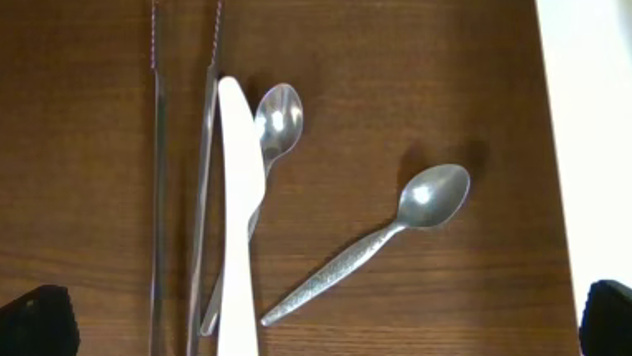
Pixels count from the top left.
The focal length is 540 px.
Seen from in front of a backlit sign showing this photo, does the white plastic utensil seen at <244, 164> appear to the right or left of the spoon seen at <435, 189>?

left

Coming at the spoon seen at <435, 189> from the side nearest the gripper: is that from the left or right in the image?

left

